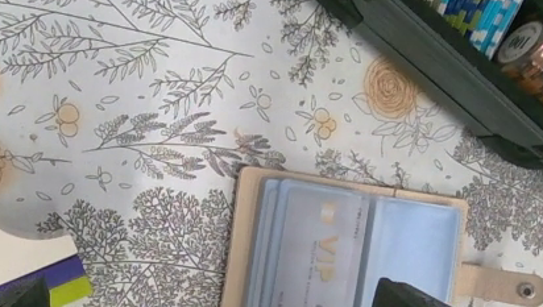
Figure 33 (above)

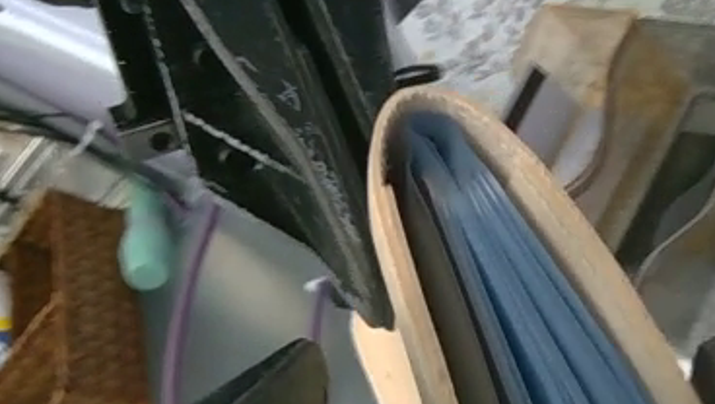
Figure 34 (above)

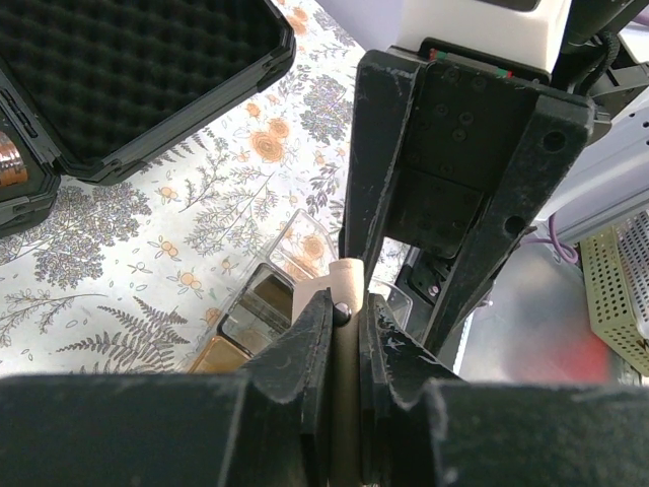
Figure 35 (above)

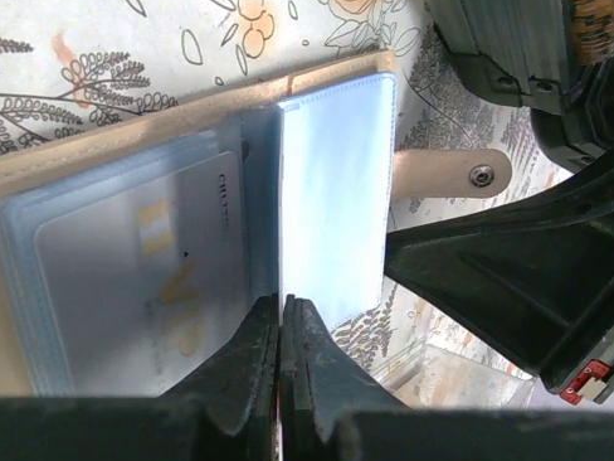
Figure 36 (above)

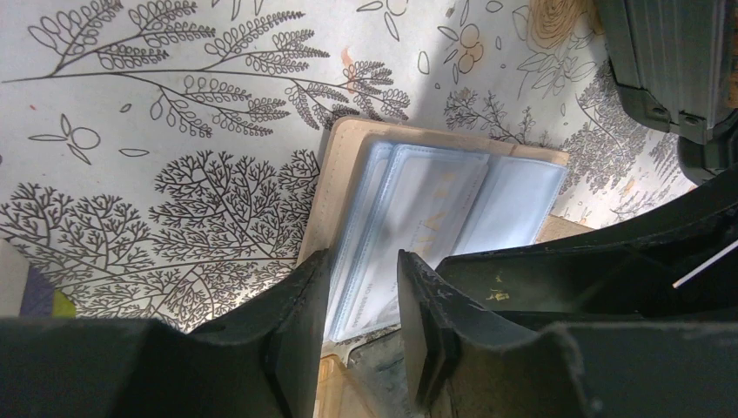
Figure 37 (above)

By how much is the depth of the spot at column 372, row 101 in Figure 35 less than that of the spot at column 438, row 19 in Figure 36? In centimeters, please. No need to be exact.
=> 4
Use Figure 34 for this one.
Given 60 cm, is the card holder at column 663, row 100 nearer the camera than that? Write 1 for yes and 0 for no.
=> 1
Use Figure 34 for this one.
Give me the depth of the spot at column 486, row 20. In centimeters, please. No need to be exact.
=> 66
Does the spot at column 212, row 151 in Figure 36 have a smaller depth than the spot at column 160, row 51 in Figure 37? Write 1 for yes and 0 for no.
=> 0
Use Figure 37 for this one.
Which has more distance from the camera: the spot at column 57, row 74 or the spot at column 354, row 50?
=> spot at column 354, row 50
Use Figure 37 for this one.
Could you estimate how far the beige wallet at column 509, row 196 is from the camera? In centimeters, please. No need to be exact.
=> 19
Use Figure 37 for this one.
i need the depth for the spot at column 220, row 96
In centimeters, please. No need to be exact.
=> 10
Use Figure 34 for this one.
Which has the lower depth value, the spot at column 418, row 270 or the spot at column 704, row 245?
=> spot at column 418, row 270
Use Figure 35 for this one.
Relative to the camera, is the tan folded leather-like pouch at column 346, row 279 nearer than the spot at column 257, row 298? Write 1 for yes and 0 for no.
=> 1
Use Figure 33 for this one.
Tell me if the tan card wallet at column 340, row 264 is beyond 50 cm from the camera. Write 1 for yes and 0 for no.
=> 0
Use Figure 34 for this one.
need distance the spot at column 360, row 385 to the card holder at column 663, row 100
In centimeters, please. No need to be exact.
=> 28
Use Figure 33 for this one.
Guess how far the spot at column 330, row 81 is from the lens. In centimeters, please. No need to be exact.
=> 34
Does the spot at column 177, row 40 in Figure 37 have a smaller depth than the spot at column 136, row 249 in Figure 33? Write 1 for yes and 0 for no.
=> 1
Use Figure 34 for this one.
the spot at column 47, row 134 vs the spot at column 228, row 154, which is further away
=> spot at column 47, row 134
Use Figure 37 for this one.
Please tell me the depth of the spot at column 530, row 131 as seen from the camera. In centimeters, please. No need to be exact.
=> 19
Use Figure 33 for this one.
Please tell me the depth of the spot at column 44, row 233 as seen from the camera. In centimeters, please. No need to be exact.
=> 27
